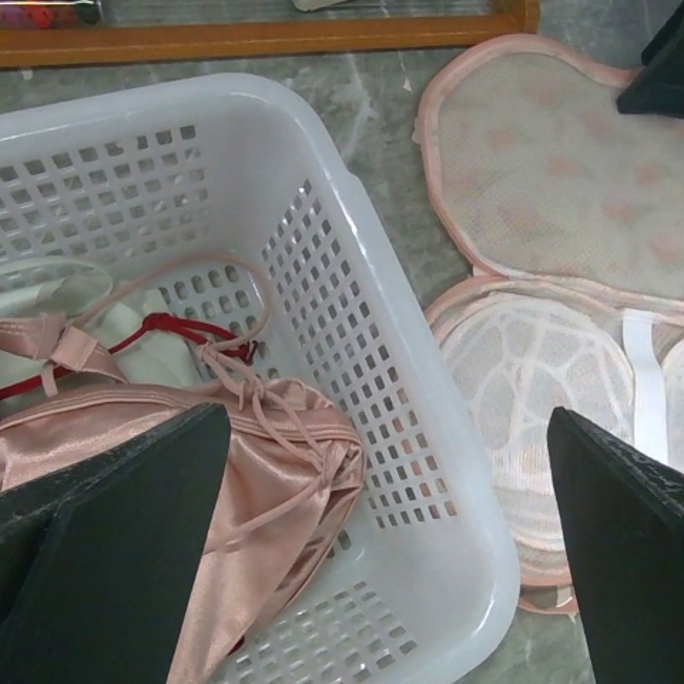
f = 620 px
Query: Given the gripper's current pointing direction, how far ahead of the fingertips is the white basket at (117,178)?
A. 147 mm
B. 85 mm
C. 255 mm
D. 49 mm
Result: A
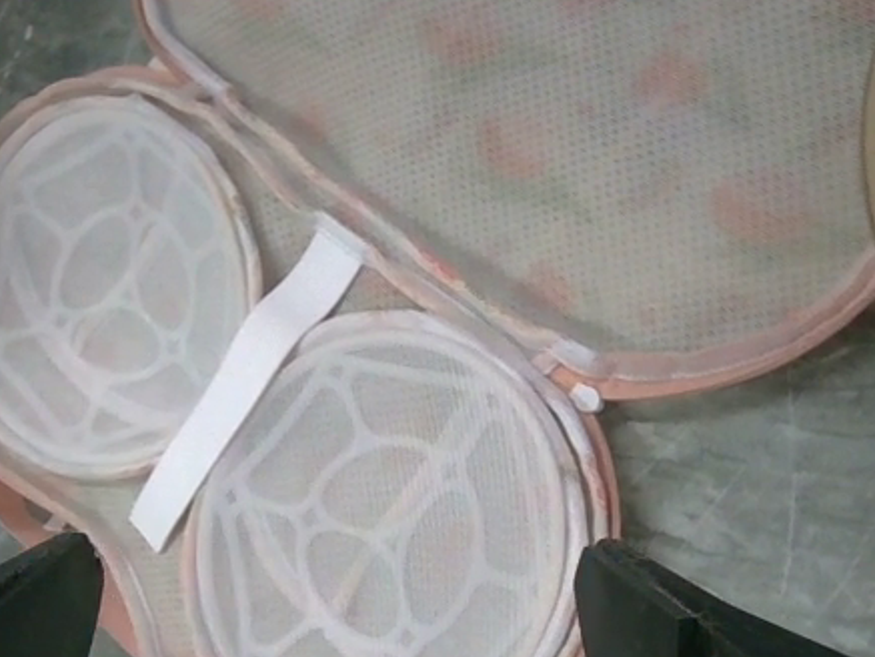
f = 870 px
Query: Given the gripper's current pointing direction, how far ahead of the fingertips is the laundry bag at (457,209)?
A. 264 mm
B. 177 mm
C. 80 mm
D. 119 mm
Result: B
